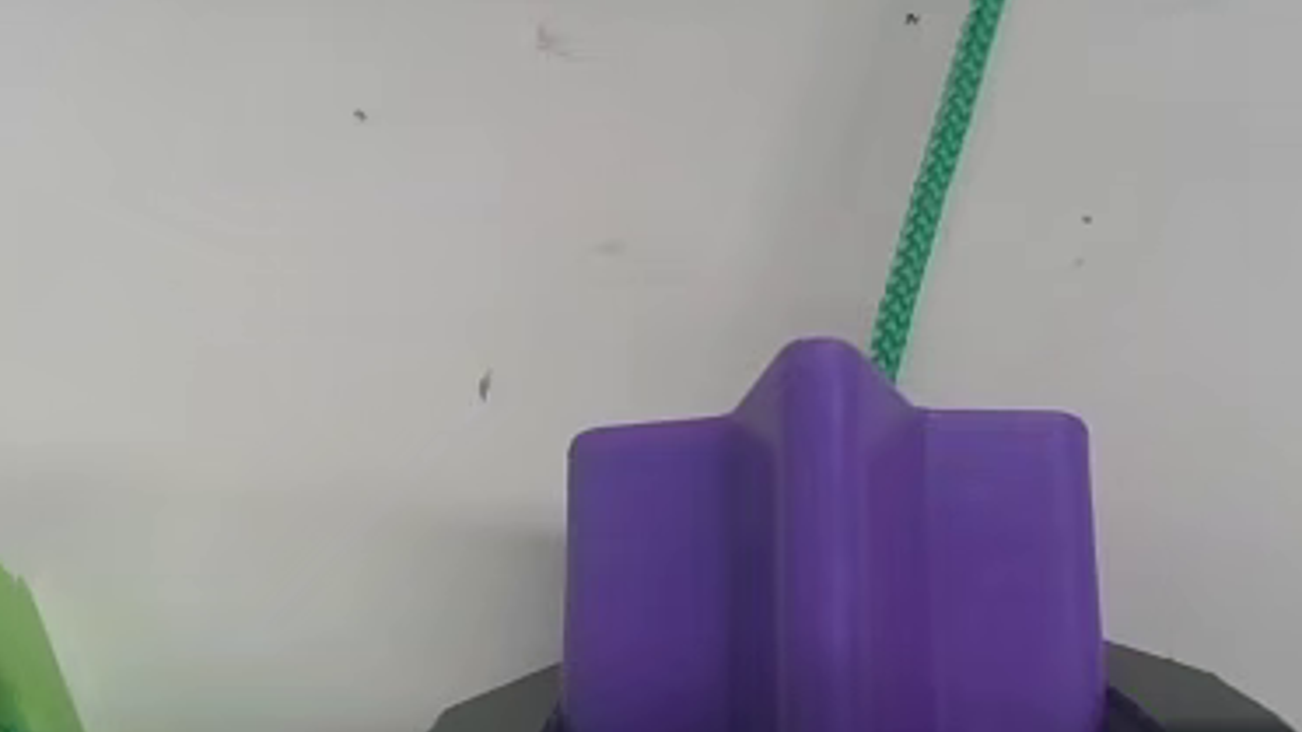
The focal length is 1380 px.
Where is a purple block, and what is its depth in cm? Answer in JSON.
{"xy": [831, 653], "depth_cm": 7.5}
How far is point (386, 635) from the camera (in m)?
0.111
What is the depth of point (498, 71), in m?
0.128
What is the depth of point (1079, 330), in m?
0.112
